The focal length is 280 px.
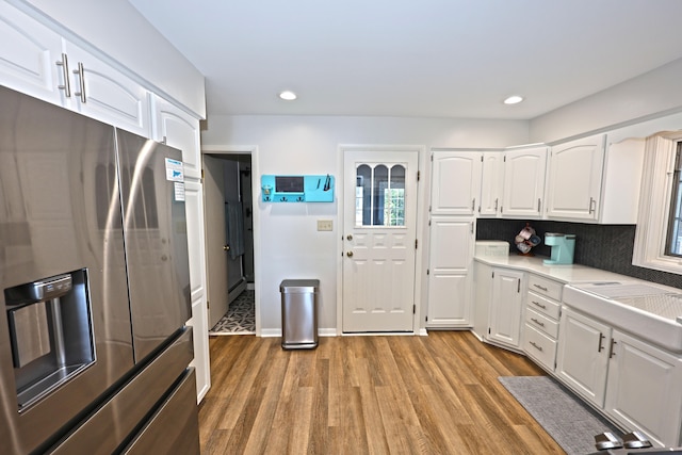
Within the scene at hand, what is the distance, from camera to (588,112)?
2447 mm

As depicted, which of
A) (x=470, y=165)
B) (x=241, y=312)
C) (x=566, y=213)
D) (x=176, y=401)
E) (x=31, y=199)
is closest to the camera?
(x=31, y=199)

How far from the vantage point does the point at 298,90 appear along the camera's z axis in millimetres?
2316

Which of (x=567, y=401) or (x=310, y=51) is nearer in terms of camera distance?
(x=310, y=51)

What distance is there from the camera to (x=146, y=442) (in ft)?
3.33

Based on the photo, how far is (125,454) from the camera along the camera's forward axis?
0.92m

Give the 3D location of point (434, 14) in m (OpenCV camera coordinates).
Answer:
(0.46, -1.06, 1.39)

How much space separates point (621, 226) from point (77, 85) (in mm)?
3685

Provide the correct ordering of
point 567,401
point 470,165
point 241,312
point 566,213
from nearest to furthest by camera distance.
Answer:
point 567,401
point 566,213
point 470,165
point 241,312

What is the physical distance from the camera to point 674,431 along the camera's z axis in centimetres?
150

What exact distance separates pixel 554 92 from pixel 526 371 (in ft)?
8.03

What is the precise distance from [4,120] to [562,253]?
144 inches

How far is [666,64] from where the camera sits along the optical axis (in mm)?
1858

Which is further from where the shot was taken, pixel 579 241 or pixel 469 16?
pixel 579 241

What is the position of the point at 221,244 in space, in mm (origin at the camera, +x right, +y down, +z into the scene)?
(-1518, 216, 3553)

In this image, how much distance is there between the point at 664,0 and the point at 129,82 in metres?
2.53

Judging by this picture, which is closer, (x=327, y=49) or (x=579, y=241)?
(x=327, y=49)

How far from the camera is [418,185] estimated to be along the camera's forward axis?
3.12m

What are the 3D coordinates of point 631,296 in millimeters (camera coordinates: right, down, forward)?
(1935, 462, 1870)

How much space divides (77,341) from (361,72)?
6.83 feet

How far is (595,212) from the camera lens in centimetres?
230

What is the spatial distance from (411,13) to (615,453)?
178cm

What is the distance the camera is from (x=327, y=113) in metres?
2.94
